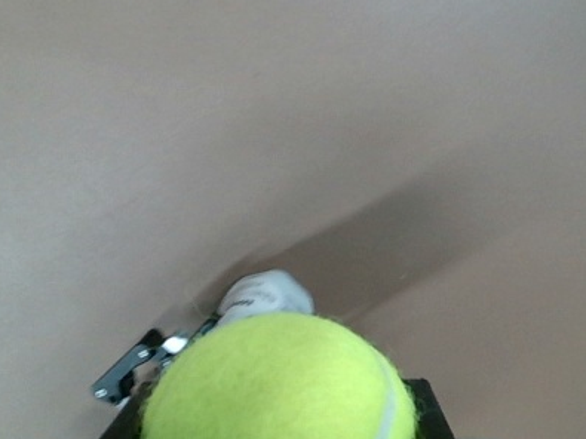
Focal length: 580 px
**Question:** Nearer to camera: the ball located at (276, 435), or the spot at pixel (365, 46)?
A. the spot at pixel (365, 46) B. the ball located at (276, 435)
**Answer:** B

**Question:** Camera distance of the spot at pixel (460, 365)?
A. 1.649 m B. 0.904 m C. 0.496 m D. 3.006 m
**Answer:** C

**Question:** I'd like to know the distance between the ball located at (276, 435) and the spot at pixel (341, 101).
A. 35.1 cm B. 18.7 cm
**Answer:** A

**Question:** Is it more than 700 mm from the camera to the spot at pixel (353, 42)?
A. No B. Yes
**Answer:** A

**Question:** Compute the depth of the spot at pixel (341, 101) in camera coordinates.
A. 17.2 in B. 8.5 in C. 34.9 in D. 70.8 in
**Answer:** A

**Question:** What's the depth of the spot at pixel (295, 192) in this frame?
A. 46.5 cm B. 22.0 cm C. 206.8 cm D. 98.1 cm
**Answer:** A

